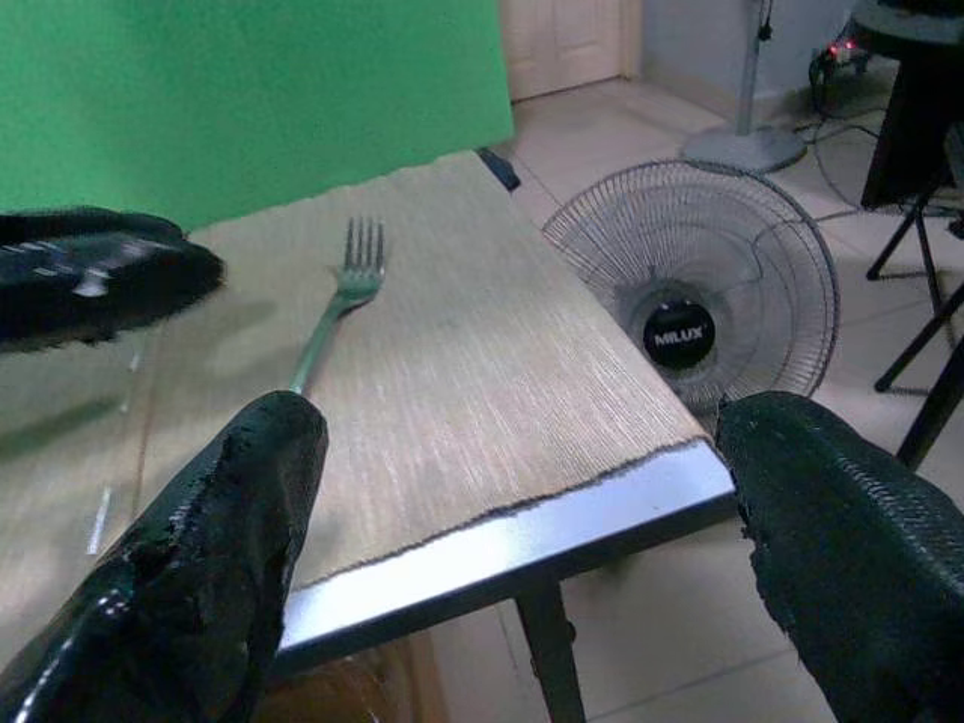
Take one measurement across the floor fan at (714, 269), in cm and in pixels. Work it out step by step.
True size ≈ 37.1 cm
Opposite edges: (630, 167), (813, 391)
Size in the image = √((813 - 630)² + (391 - 167)²) = 289 px
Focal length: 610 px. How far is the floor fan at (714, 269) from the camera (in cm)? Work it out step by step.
Depth = focal length · true size / size in the image = 610 · 37.1 / 289 = 78.3 cm
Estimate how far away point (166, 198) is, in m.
0.41
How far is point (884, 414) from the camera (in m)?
0.97
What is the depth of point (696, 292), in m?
0.76
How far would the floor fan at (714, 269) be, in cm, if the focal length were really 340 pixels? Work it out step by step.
Depth = focal length · true size / size in the image = 340 · 37.1 / 289 = 43.6 cm
